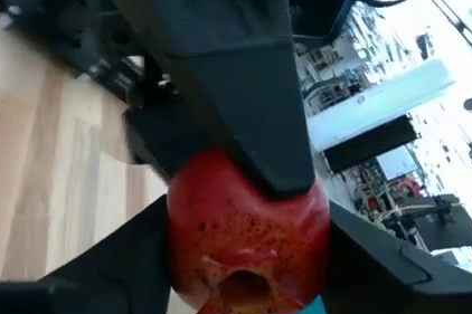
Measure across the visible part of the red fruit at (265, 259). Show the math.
Real size ≈ 3.8 cm
Opposite edges: (170, 227), (324, 280)
Size in pixels = √((324 - 170)² + (280 - 227)²) = 163 px
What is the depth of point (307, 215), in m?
0.08
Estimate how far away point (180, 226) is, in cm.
8.0
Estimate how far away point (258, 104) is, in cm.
7.7
